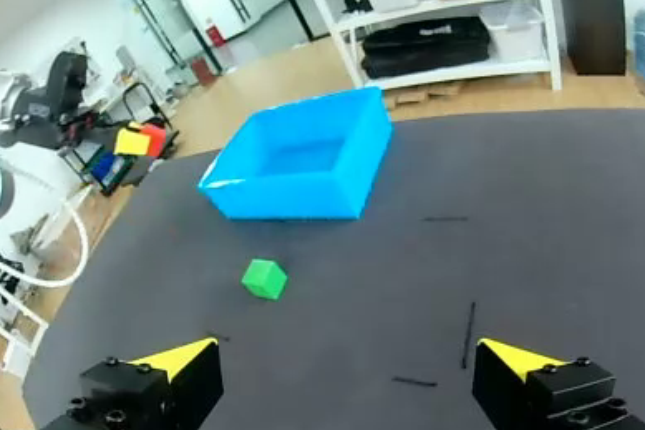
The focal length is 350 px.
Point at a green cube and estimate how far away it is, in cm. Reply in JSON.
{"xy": [266, 278], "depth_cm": 34.6}
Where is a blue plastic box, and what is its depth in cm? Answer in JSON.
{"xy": [302, 160], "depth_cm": 51.3}
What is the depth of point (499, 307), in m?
0.26
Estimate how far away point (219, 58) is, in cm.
382.5
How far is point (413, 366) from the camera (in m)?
0.26
